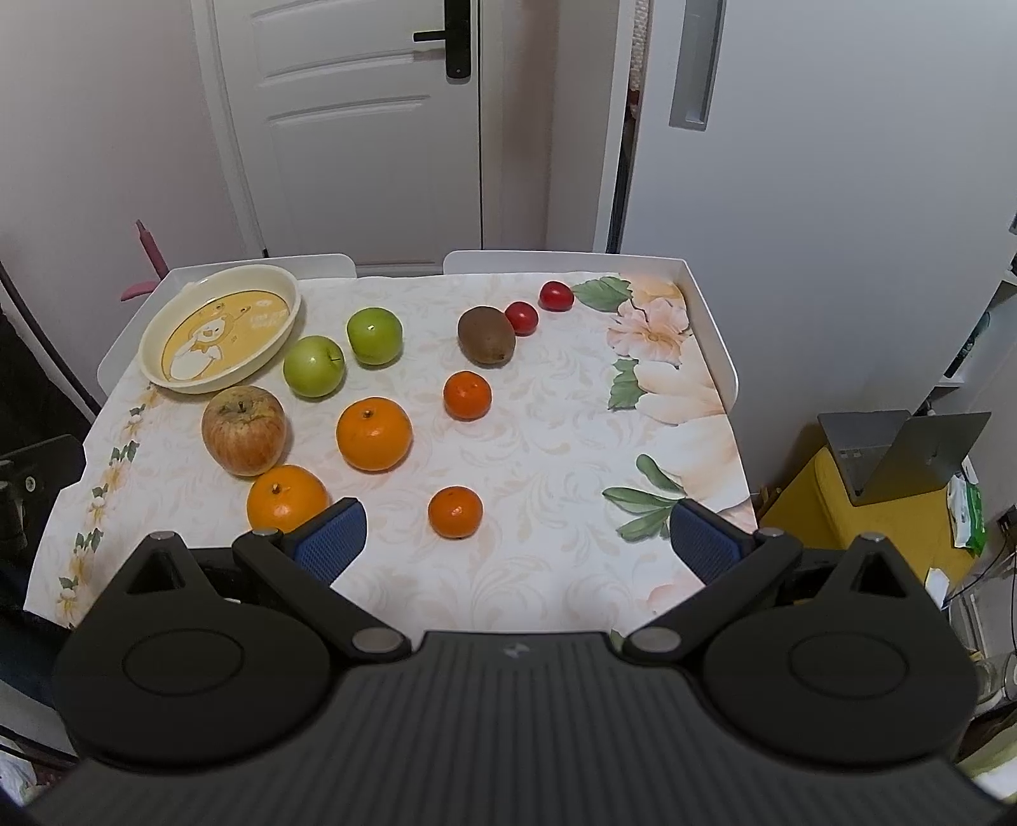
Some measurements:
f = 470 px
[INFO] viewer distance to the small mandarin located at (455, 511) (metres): 0.306
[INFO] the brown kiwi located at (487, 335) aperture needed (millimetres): 53
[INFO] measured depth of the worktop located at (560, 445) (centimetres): 37.7
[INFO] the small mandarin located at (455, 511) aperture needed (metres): 0.037
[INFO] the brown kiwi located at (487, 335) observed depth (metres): 0.420
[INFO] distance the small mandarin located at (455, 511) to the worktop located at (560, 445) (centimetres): 11.0
